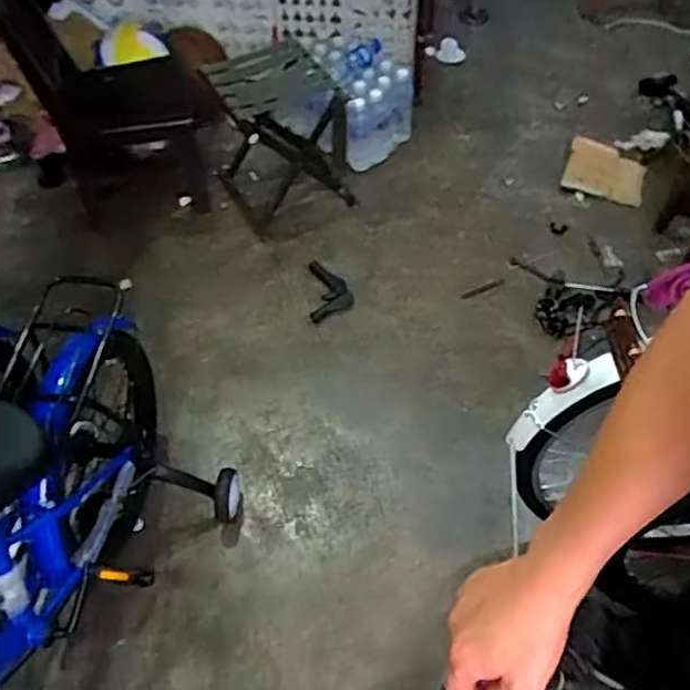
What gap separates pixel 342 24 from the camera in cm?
206.9

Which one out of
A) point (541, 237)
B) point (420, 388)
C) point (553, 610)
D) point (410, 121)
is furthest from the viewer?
point (410, 121)

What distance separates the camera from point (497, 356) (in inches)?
64.83

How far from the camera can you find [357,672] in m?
1.251

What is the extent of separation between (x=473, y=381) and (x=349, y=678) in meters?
0.713

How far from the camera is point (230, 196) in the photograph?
1.921m

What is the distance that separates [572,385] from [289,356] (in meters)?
0.816

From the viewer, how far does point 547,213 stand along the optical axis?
1.918m

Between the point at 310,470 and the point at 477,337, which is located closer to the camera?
the point at 310,470

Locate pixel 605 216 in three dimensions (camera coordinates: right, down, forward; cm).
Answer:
(71.1, -35.0, 187.1)

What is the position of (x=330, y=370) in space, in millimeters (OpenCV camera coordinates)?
(-34, 62, 1639)

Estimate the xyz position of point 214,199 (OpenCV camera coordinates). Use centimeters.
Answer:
(-35.9, -39.8, 191.3)

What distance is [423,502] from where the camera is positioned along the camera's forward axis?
144.4 cm

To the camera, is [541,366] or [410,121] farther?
[410,121]

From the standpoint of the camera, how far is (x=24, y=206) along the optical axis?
1860 millimetres

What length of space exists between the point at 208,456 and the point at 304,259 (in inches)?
23.48

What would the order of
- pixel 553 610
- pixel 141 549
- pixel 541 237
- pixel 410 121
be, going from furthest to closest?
pixel 410 121, pixel 541 237, pixel 141 549, pixel 553 610

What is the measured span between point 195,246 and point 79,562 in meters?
0.943

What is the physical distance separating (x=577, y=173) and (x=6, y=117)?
1629 mm

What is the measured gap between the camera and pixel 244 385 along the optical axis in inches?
63.84

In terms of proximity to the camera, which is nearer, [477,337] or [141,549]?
[141,549]

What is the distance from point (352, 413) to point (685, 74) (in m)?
1.597

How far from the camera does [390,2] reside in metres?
1.968
